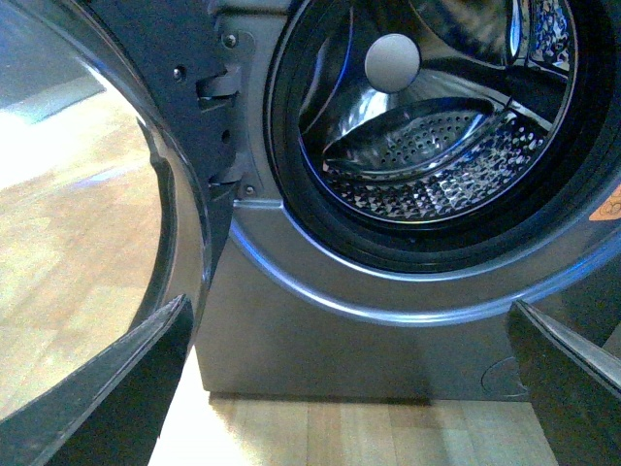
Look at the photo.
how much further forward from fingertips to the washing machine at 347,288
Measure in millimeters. 324
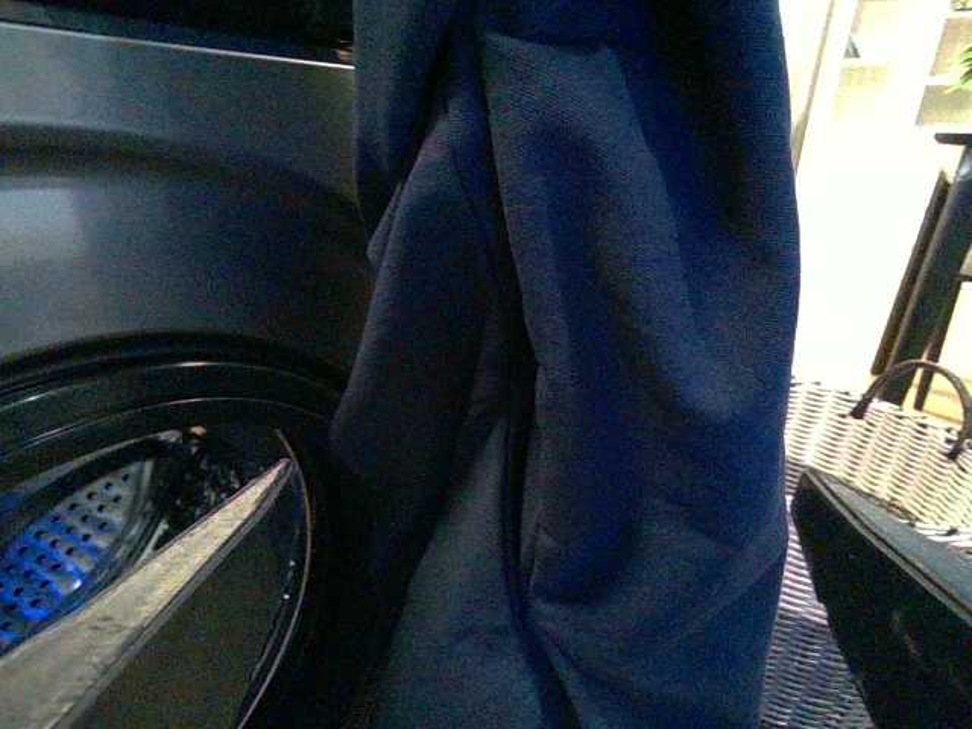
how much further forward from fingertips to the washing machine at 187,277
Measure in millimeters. 139
